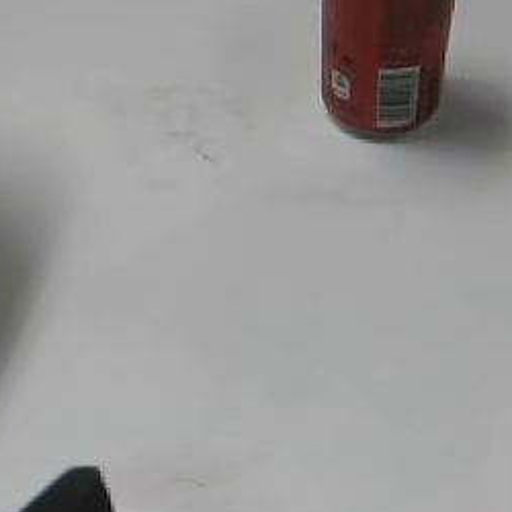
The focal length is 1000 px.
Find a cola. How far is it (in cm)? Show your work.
Pixel: (394, 5)
Edges: (322, 12), (453, 12)
Size in pixels = 453 - 322 = 131 px
Actual size: about 5.3 cm
Distance from the camera = focal length * actual size / size in pixels = 1000 * 5.3 / 131 = 40.5 cm
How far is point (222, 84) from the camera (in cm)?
46.7
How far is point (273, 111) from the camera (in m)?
0.46
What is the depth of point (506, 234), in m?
0.42
